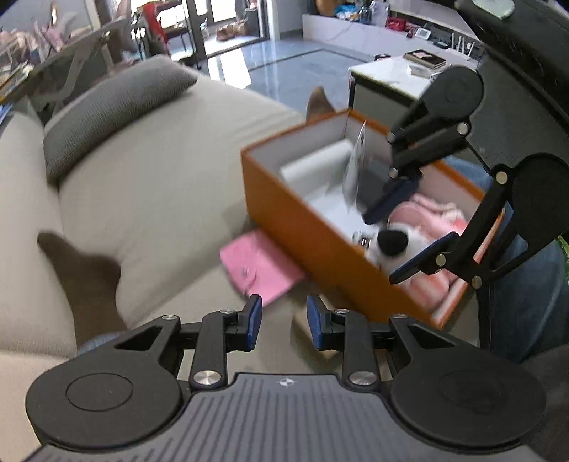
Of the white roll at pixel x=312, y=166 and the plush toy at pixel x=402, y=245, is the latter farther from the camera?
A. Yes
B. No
B
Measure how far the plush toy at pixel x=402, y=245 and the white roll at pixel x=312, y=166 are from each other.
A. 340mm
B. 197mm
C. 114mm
B
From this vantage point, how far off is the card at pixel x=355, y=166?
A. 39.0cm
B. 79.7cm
A
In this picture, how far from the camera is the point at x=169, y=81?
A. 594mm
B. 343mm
A
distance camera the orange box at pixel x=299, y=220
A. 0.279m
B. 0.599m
A
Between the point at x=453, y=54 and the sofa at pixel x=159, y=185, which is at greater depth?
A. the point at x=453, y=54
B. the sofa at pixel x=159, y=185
A
